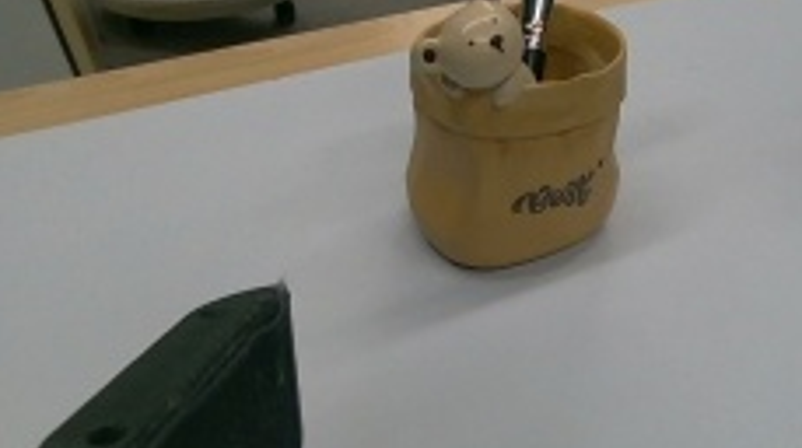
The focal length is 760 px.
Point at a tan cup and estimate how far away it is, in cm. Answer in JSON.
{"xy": [513, 169], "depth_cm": 26.9}
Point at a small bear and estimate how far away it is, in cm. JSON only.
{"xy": [471, 54], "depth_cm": 23.4}
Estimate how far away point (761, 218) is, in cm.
32.7
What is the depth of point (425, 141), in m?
0.282
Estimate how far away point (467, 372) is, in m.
0.261
